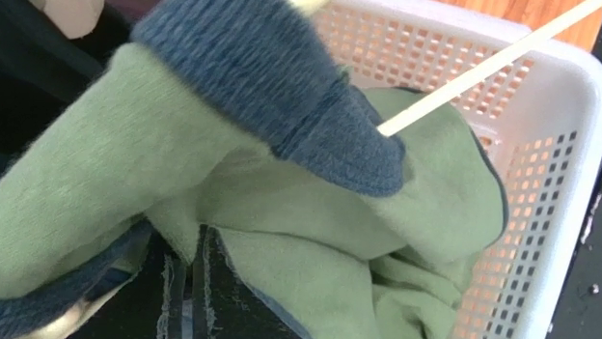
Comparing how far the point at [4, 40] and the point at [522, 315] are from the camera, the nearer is the point at [4, 40].
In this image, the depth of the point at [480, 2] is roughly 22.2 inches.
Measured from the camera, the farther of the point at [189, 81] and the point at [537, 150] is the point at [537, 150].
